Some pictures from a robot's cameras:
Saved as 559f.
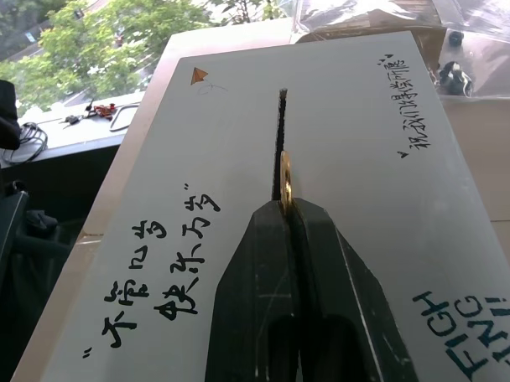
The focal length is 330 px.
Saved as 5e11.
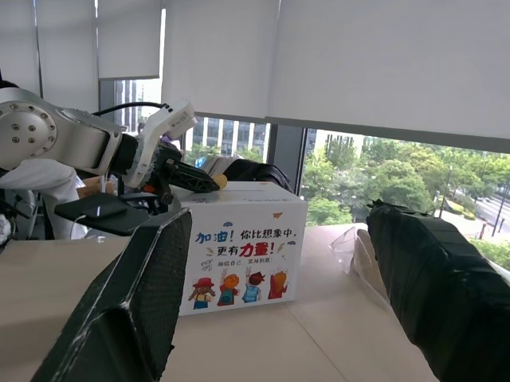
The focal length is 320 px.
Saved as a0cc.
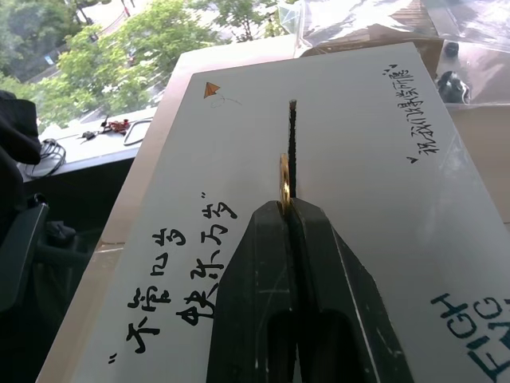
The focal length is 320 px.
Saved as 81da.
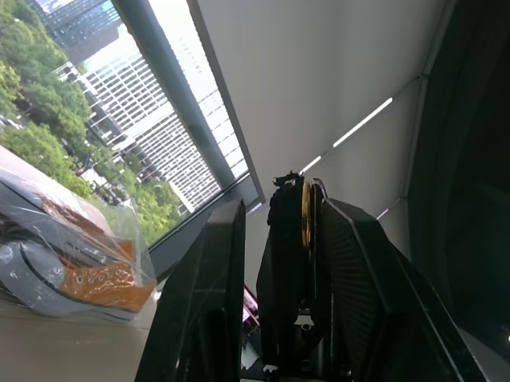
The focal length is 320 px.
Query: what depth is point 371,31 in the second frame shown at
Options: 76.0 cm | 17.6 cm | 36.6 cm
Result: 76.0 cm
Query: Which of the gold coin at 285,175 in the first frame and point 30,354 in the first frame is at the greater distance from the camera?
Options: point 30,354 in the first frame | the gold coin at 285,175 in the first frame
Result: point 30,354 in the first frame
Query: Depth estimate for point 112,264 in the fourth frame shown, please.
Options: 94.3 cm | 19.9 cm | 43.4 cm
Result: 43.4 cm
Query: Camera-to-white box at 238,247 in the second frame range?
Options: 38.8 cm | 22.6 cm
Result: 38.8 cm
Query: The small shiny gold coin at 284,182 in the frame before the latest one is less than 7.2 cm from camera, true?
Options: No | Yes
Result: No
